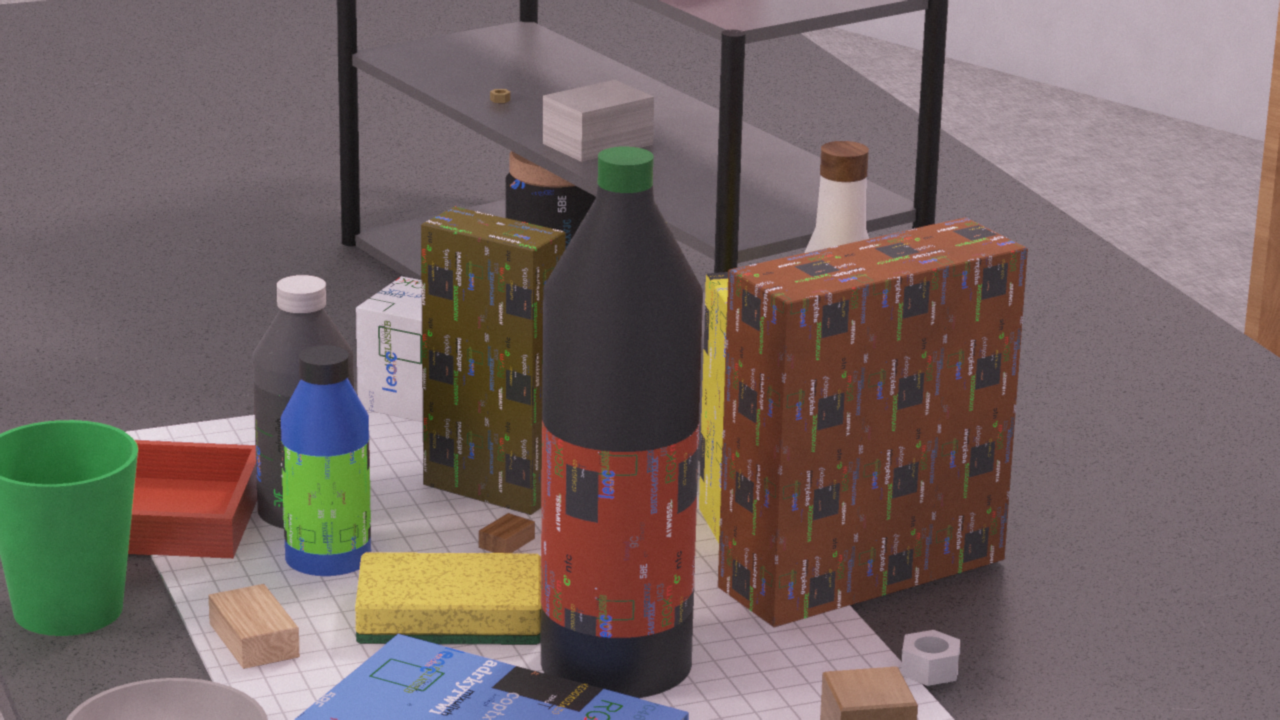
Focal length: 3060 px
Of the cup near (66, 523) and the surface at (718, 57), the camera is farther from the surface at (718, 57).
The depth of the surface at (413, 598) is 1.8 m.
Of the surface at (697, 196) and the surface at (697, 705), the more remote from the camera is the surface at (697, 196).
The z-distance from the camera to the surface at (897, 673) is 1.7 m.
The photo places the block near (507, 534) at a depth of 1.9 m.
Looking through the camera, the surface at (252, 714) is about 1.7 m away.
